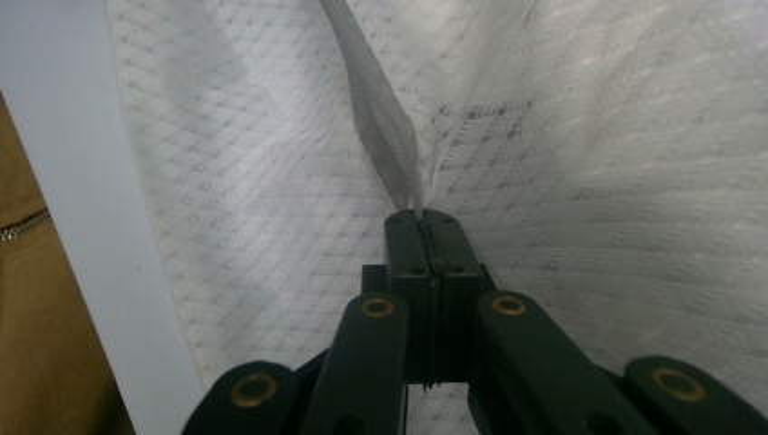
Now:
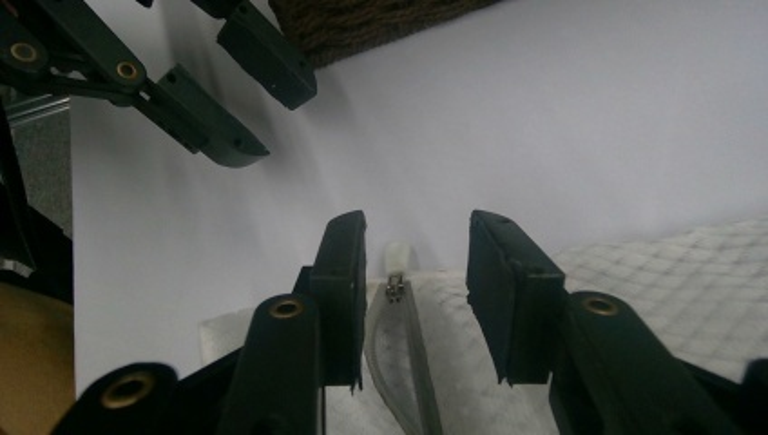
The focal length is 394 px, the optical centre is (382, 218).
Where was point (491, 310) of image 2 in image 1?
on the gripper
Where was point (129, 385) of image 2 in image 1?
on the gripper
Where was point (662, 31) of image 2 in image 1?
out of view
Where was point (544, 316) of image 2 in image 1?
on the gripper
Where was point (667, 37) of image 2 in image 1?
out of view
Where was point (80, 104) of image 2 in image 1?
out of view
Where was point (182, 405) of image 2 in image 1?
on the gripper
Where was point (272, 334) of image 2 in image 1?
on the gripper
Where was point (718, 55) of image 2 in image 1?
out of view
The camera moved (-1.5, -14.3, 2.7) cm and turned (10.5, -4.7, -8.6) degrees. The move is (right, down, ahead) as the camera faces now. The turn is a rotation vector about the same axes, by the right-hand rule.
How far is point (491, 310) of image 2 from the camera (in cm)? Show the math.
Match in image 1: it moves with the camera, so can't triangulate
Estimated depth ≈ 8.4 cm
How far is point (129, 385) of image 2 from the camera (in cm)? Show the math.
Match in image 1: it moves with the camera, so can't triangulate
Estimated depth ≈ 5.7 cm
